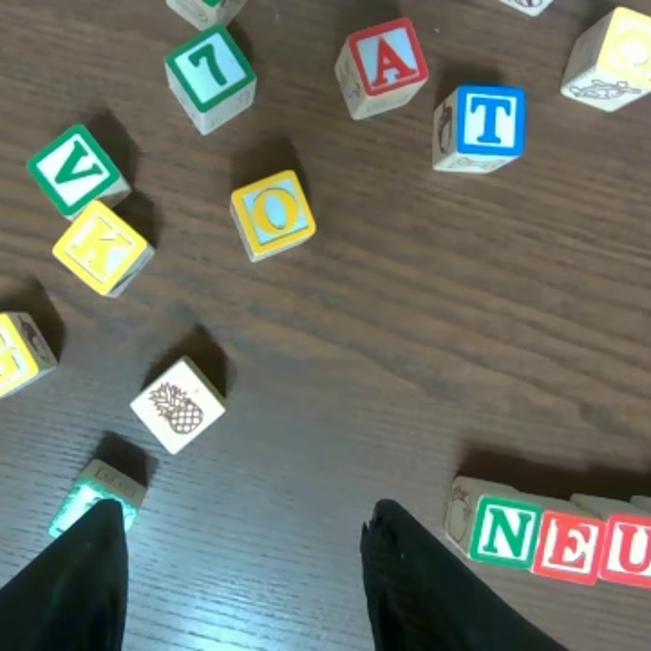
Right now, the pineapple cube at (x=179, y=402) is 15.8 centimeters from the gripper tips.
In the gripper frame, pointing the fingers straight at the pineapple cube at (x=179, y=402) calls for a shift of 2.6 centimeters left and 6.8 centimeters down.
